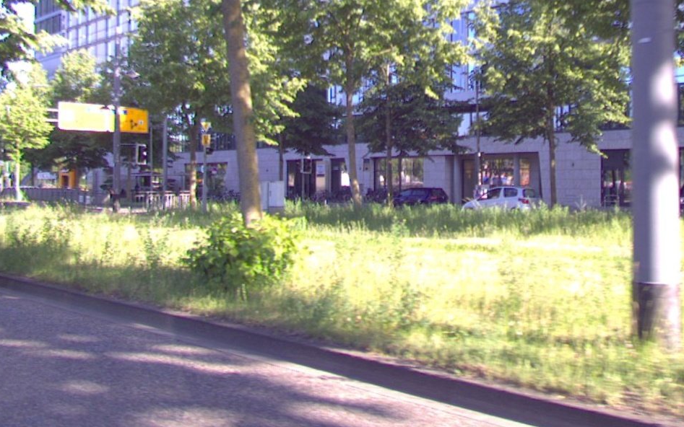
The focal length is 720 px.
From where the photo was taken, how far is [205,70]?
2911 cm

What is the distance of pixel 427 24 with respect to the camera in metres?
23.3

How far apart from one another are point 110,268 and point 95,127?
151 feet

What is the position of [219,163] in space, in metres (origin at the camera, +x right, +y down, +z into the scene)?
(-12.18, -5.01, 74.88)

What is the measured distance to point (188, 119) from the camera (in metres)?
31.0

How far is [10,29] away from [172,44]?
1065 cm

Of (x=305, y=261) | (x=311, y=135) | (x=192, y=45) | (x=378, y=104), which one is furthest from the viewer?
(x=311, y=135)

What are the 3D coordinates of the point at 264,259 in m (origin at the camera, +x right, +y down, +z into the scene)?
(-0.77, 0.45, 7.51)

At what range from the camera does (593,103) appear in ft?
106

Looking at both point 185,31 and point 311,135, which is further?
point 311,135

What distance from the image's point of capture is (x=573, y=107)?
99.7 ft

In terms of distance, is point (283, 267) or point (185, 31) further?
point (185, 31)

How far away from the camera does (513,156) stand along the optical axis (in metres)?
49.1

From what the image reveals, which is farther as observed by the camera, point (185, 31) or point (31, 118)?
point (31, 118)

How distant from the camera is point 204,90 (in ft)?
93.6

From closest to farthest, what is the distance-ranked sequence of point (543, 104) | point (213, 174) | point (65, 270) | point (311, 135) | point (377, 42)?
1. point (65, 270)
2. point (377, 42)
3. point (543, 104)
4. point (311, 135)
5. point (213, 174)

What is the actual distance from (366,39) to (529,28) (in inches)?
475

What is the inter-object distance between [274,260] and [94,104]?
55110 mm

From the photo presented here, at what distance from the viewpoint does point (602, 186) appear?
1715 inches

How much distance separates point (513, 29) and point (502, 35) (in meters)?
1.12

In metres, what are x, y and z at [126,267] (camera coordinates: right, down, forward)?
(-2.99, 0.71, 10.62)

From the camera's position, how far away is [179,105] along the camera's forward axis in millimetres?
31000

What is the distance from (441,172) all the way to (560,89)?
74.5 feet
